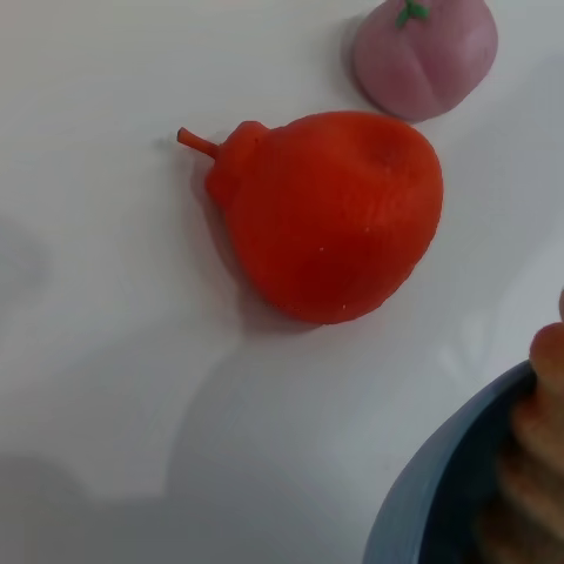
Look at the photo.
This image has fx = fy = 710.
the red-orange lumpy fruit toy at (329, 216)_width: 3.2 inches.
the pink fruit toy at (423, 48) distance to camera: 12.9 inches.
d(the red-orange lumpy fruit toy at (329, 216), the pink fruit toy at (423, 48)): 5.1 inches.
